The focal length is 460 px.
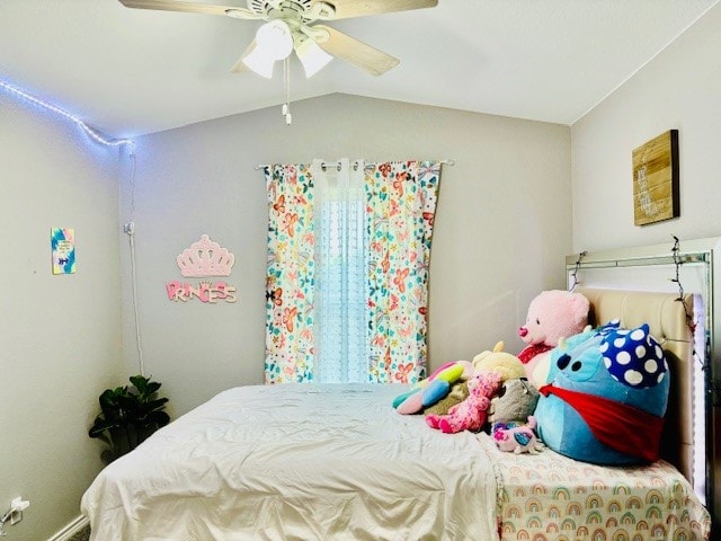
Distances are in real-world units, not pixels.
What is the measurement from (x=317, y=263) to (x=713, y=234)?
208 centimetres

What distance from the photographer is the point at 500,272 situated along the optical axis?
3018 mm

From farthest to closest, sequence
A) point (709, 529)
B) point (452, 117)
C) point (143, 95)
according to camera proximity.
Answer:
point (452, 117), point (143, 95), point (709, 529)

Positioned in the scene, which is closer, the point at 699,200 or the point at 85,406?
the point at 699,200

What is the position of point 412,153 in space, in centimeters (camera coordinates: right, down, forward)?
(35, -78, 304)

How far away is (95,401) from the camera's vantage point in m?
2.86

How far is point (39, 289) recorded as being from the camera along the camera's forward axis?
2.42m

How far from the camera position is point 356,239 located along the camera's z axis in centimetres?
301

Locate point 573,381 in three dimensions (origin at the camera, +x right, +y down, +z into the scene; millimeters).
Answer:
(793, 412, 1690)

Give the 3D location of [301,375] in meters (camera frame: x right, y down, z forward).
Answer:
(-0.39, 0.70, 3.01)

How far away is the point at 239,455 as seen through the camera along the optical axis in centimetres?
176

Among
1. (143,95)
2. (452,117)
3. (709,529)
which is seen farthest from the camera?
(452,117)

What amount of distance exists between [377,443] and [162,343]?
1947mm

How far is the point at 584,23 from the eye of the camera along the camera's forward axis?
1836 millimetres

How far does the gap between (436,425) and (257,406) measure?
3.11 feet

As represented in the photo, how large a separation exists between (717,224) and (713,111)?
1.36 ft

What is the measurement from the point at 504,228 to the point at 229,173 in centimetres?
190

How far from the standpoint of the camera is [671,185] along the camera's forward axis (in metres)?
1.85

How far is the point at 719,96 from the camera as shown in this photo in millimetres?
1619

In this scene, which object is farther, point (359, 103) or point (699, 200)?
point (359, 103)

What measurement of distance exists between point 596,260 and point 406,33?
1567 millimetres

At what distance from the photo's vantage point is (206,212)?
3.13 metres

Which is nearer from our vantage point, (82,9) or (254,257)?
(82,9)
